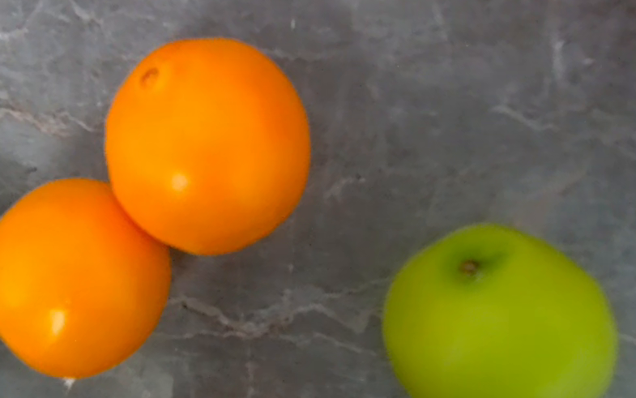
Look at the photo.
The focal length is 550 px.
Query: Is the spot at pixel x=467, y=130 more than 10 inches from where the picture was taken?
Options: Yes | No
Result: No
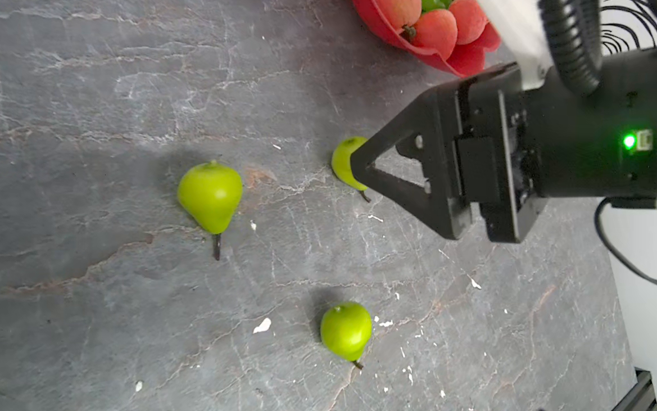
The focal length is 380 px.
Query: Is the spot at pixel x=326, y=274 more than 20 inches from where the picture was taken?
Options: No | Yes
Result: No
